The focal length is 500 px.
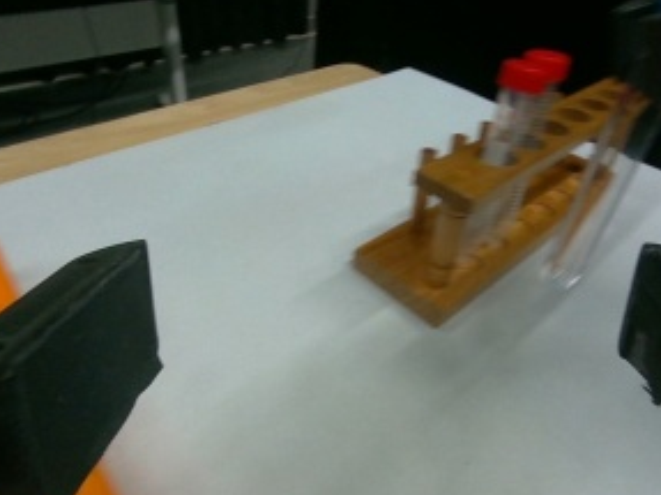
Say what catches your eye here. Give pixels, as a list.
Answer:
- held tube (597,215)

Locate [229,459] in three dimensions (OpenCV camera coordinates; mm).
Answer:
(-43, 89, 211)

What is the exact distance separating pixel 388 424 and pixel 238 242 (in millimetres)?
153

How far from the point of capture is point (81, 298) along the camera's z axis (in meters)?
0.070

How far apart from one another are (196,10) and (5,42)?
908 mm

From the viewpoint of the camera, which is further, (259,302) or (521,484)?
(259,302)

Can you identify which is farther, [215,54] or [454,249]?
[215,54]

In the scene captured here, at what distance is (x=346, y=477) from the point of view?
20.8cm

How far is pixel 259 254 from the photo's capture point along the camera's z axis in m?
0.316

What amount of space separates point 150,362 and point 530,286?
0.274 m

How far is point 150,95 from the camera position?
192.6cm

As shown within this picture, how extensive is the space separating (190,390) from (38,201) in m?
0.198

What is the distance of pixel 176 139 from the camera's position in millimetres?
425

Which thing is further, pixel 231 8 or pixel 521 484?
pixel 231 8

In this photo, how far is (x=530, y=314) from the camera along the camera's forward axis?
0.291 metres

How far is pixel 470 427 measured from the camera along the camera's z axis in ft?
0.756

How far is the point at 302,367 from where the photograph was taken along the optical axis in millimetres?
251

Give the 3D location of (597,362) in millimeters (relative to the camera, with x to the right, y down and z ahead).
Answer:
(144, 62, 266)
